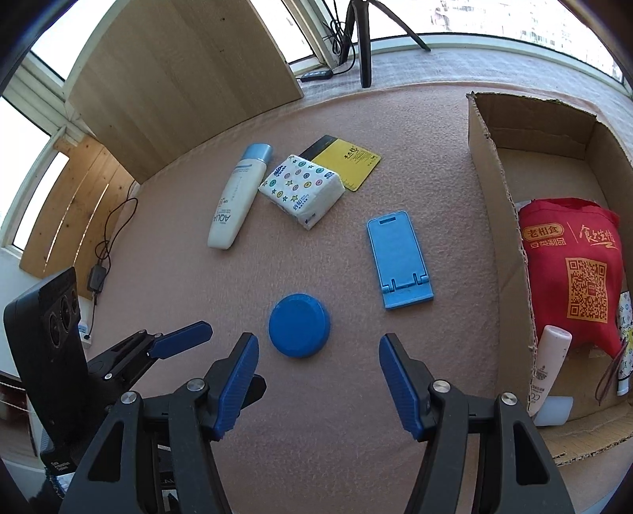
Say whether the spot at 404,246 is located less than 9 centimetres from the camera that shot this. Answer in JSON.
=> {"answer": false}
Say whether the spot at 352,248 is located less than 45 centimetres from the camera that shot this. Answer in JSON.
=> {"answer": true}
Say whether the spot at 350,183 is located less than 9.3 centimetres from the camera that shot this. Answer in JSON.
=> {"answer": false}
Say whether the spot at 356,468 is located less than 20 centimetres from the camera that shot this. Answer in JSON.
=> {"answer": true}
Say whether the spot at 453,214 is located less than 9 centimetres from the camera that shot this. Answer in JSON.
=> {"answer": false}
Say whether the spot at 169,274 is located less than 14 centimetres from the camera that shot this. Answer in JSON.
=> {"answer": false}
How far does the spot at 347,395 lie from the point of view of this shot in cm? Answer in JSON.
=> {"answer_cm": 15.9}
